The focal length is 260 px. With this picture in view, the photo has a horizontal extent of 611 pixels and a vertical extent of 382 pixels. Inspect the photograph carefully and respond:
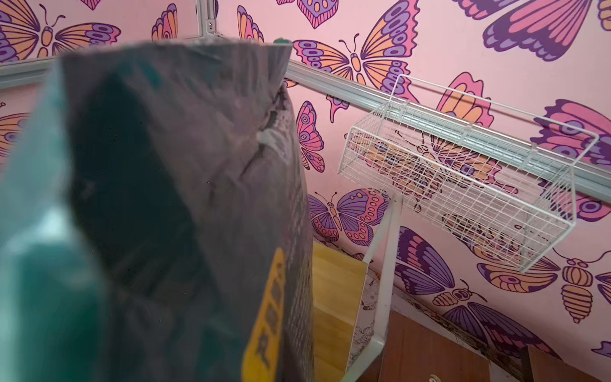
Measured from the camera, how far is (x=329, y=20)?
1.748 feet

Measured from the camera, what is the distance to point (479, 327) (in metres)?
0.63

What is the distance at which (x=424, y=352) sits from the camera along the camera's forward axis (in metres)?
0.42

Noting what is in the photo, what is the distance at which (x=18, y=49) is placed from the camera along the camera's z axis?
1.320 ft

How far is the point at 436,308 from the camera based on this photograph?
675 millimetres

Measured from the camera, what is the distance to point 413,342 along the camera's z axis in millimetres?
426

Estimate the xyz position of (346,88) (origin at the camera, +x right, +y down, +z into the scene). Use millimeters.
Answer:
(76, -186, 528)

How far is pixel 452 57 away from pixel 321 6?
0.26 meters

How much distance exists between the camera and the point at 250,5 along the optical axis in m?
0.61

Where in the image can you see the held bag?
[172, 232]

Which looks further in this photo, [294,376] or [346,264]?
[346,264]

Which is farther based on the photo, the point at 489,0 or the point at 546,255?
the point at 546,255

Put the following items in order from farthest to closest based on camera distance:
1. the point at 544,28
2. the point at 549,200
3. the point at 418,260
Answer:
the point at 418,260, the point at 549,200, the point at 544,28

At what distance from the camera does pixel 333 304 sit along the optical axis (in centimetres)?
39.5

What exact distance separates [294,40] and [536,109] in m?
0.45

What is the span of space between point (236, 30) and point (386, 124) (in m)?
0.44

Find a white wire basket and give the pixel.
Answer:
(452, 180)

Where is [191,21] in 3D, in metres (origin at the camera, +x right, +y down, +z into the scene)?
(-0.298, -0.407, 0.648)

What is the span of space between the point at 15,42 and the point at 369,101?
63.8cm
